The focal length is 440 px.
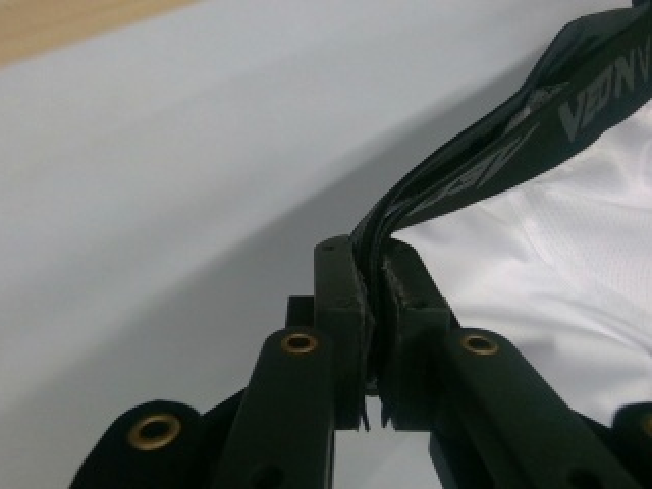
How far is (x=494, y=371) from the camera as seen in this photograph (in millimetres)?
64

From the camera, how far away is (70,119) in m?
0.22

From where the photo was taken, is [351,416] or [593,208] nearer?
[351,416]

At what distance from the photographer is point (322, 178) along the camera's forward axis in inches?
8.91

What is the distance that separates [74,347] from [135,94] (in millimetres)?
133

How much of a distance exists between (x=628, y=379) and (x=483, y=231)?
9.3cm

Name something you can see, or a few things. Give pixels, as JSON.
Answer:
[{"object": "band", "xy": [542, 113]}]

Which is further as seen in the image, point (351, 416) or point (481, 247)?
point (481, 247)

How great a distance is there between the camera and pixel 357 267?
9.7cm

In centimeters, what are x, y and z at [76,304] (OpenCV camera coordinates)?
(-10.2, 2.5, 17.9)

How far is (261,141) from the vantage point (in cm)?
23.1

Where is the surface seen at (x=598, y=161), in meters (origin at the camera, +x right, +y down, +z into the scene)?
(0.161, -0.049, 0.261)

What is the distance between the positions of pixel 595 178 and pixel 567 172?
1.9 cm

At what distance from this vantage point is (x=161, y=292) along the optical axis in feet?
0.61

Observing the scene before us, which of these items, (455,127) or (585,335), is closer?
(585,335)

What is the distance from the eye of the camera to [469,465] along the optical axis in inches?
2.37

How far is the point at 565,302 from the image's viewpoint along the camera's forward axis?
214mm

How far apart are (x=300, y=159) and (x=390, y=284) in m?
0.15
